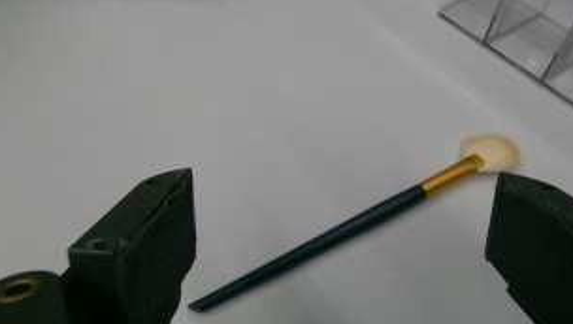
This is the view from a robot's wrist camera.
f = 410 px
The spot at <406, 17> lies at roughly 11 inches from the camera.
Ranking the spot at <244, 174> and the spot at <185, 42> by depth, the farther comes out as the spot at <185, 42>.
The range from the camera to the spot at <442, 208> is 7 inches.
